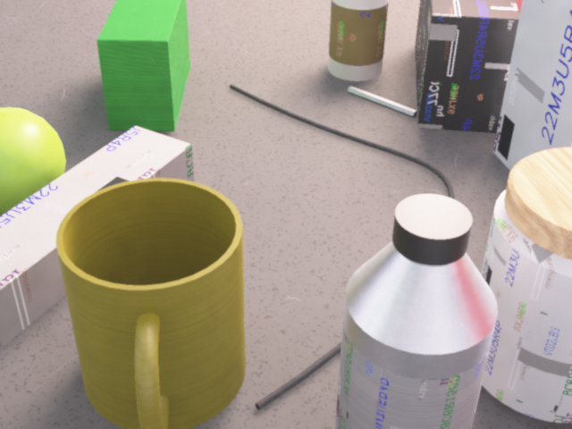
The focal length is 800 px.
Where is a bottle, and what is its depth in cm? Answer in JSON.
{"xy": [416, 325], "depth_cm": 31.2}
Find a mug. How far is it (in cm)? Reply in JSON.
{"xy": [180, 312], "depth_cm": 35.9}
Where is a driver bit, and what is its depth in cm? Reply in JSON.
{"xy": [382, 102], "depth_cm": 68.3}
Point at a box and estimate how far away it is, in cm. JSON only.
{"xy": [463, 63], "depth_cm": 61.8}
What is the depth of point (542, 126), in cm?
55.3
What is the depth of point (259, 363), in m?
0.443
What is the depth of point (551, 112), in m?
0.539
